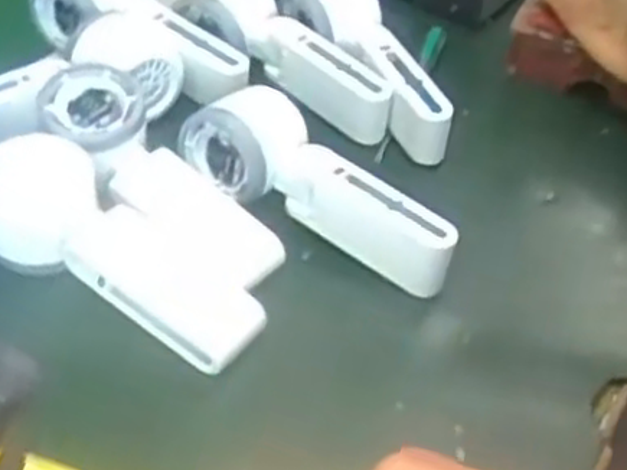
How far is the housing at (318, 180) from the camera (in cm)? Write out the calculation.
Opposite edges: (205, 106), (441, 289)
Real size: about 16.6 cm
Apparent size = sqrt((441 - 205)^2 + (289 - 106)^2) = 299 px
Focal length: about 1000 px
Depth = focal length * real size / apparent size = 1000 * 16.6 / 299 = 55.5 cm
